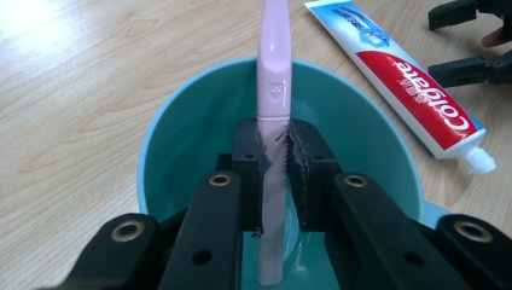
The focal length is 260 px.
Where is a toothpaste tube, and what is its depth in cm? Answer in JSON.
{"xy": [451, 133], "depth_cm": 19.3}
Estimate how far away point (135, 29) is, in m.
0.223
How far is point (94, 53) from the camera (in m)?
0.205
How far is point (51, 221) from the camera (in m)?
0.151
